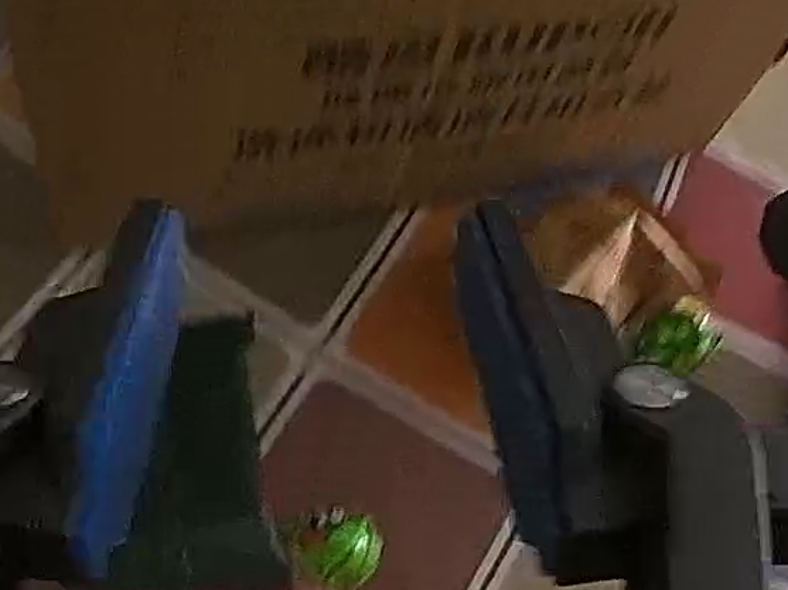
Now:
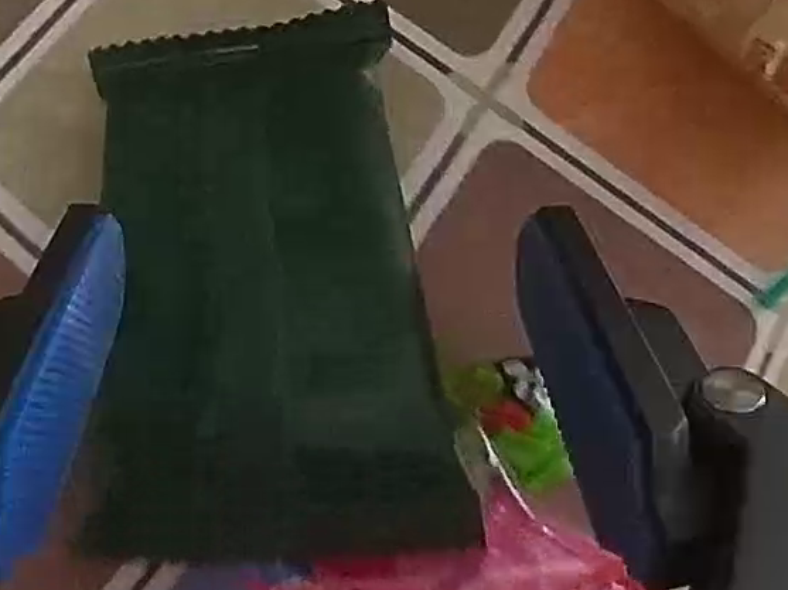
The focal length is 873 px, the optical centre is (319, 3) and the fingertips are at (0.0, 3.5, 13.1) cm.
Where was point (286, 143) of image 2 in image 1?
[184, 389]
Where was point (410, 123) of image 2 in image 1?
[265, 377]
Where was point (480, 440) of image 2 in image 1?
[296, 552]
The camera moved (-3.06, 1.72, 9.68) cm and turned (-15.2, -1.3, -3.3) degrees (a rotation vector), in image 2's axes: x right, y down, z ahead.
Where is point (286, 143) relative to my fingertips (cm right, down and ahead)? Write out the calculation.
Same point in image 1: (184, 389)
Lens distortion: too large to triangulate
Depth by eye ≈ 14.0 cm
Right of the camera = (x − centre x) × depth / focal length = (286 − 319) × 14.0 / 873 = -0.5 cm
Down from the camera = (y − centre y) × depth / focal length = (143 − 3) × 14.0 / 873 = 2.2 cm
From the fingertips = (right, down, depth) − fingertips = (-0.5, 2.2, 14.0) − (0.0, 3.5, 13.1) = (-0.5, -1.3, 0.9) cm
Between the fingers? maybe
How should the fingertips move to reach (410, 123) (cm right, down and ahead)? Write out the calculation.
Same point in image 1: (265, 377)
Lens distortion: significant, but it mostly cancels in the depth
Without the rotation = (265, 377) rotated by (15.2, 1.3, 3.3) degrees = (275, 123)
Parallax in x = 275 − 410 = -135 px
Pixels from centre = 275 − 319 = -44 px
Depth = (focal length × move right − pixels from centre × move ahead) / parallax = (873 × (-3.06) − (-44) × 9.68) / (-135) = (-2671.38 − (-425.92)) / (-135) = -2245.46 / (-135) = 16.6 cm
Right of the camera = (x − centre x) × depth / focal length = (410 − 319) × 16.6 / 873 = 1.7 cm
Down from the camera = (y − centre y) × depth / focal length = (123 − 3) × 16.6 / 873 = 2.3 cm
From the fingertips = (right, down, depth) − fingertips = (1.7, 2.3, 16.6) − (0.0, 3.5, 13.1) = (1.7, -1.2, 3.5) cm
Between the fingers? no
